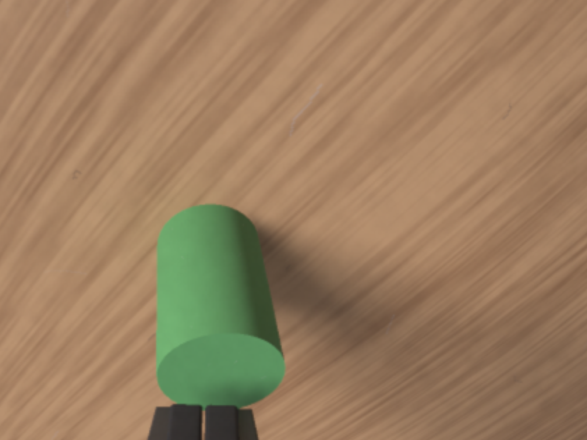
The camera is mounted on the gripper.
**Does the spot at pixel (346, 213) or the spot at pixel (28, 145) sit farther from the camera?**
the spot at pixel (346, 213)

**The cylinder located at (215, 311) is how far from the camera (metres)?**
0.142 meters

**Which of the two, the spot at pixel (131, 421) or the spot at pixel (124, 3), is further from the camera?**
the spot at pixel (131, 421)

